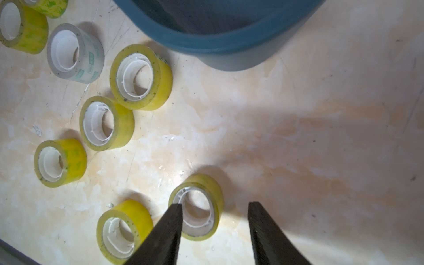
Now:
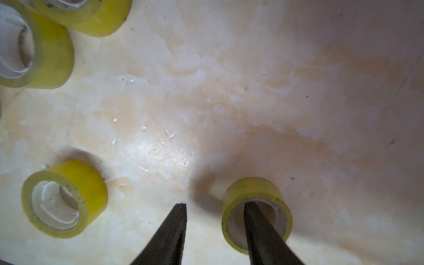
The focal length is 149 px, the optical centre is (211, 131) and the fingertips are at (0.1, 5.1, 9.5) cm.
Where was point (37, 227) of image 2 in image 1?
[105, 255]
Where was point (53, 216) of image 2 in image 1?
[114, 246]
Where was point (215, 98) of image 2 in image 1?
[235, 147]
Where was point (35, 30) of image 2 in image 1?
[115, 114]
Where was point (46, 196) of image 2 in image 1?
[111, 230]
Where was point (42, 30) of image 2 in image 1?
[119, 113]
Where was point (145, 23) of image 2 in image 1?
[181, 98]
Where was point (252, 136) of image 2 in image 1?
[270, 176]
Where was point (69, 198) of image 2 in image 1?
[126, 231]
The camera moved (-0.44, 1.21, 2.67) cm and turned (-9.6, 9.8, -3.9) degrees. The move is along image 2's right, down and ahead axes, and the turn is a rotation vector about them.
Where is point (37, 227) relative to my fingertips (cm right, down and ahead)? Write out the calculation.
Match in image 1: (105, 255)
Lens distortion: small
With the camera's turn undone = (105, 255) rotated by (9.6, -9.8, 3.9) degrees = (69, 224)
Parallax in x = 69 - 37 = 32 px
Pixels from centre = 69 - 211 = -142 px
Depth = (focal length · move right - pixels from centre · move ahead) / parallax = (149 · (-0.44) - (-142) · 2.67) / 32 = (-65.56 - (-379.14)) / 32 = 313.58 / 32 = 9.8 cm
Right of the camera ≈ -11.5 cm
Down from the camera ≈ 5.9 cm
Offset = (right, down, depth) - fingertips = (-11.5, 5.9, 9.8) - (0.1, 5.1, 9.5) = (-11.6, 0.8, 0.3) cm
Between the fingers? no
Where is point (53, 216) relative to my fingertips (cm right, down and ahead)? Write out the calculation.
Match in image 1: (114, 246)
Lens distortion: small
With the camera's turn undone = (114, 246) rotated by (9.6, -9.8, 3.9) degrees = (79, 215)
Parallax in x = 79 - 53 = 26 px
Pixels from centre = 79 - 211 = -132 px
Depth = (focal length · move right - pixels from centre · move ahead) / parallax = (149 · (-0.44) - (-132) · 2.67) / 26 = (-65.56 - (-352.44)) / 26 = 286.88 / 26 = 11.0 cm
Right of the camera ≈ -11.8 cm
Down from the camera ≈ 5.9 cm
Offset = (right, down, depth) - fingertips = (-11.8, 5.9, 11.0) - (0.1, 5.1, 9.5) = (-11.9, 0.8, 1.5) cm
Between the fingers? no
